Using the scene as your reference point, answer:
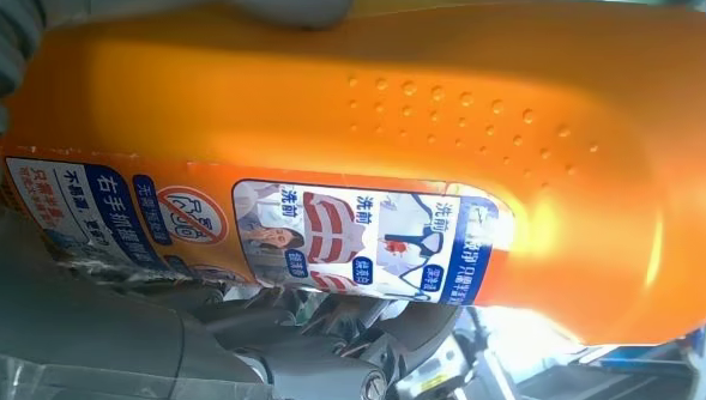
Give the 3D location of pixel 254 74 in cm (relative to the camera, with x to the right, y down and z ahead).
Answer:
(-1.8, -2.4, 9.7)

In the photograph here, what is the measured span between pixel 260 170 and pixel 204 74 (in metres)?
0.02

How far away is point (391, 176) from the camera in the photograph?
10.0 centimetres

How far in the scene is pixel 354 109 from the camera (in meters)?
0.10

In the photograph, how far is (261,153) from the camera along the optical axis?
102 mm

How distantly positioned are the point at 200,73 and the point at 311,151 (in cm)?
2.6

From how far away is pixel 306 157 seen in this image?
0.10m

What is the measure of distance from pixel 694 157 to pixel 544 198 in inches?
1.00

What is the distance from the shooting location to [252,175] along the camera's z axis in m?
0.10

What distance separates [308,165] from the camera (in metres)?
0.10

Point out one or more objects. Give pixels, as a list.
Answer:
- orange bottle (513, 145)

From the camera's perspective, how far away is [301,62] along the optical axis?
0.10 meters

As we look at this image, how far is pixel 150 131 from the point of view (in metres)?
0.10

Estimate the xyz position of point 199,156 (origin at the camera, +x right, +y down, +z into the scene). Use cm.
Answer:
(-3.1, -0.9, 10.4)
